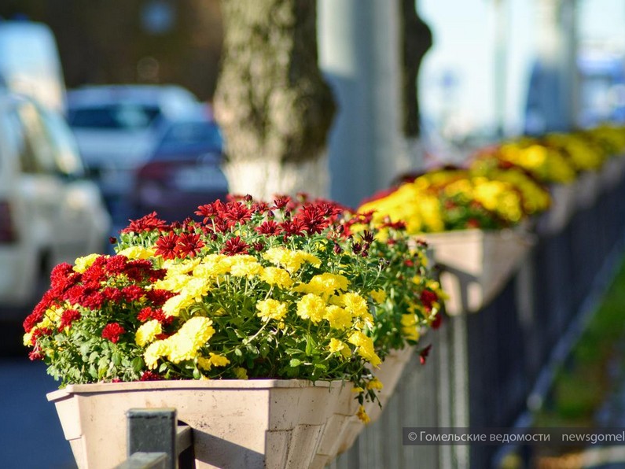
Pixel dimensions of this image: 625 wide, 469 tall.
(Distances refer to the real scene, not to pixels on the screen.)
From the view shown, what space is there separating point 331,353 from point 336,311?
0.26 feet

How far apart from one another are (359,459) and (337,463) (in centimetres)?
49

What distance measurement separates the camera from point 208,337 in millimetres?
4582

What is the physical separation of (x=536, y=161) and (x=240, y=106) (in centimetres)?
626

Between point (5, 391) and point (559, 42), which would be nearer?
point (5, 391)

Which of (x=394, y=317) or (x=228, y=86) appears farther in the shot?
(x=228, y=86)

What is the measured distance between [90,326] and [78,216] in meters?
15.7

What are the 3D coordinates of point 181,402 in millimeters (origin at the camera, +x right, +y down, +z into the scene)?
(-223, 287, 4582)

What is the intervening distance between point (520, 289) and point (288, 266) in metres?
8.02

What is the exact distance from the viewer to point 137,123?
41189 millimetres

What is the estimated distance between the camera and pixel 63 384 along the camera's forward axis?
4.99 meters

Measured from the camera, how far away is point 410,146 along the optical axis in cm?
1862

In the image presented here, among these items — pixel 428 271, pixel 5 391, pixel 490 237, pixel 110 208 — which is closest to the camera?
pixel 428 271

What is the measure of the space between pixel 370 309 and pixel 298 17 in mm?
4909

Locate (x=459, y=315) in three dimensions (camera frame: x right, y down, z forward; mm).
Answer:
(496, 272, 9023)

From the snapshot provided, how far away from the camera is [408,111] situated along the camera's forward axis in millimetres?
18343

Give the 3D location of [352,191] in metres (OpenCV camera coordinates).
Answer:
(0.16, -0.18, 10.98)

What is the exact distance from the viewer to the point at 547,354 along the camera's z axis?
15.5 m

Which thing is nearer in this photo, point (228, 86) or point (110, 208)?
point (228, 86)

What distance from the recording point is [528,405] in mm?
13210

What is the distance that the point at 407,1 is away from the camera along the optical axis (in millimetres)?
18750

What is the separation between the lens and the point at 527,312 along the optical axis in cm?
1330

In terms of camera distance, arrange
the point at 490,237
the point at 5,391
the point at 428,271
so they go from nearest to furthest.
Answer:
the point at 428,271
the point at 490,237
the point at 5,391
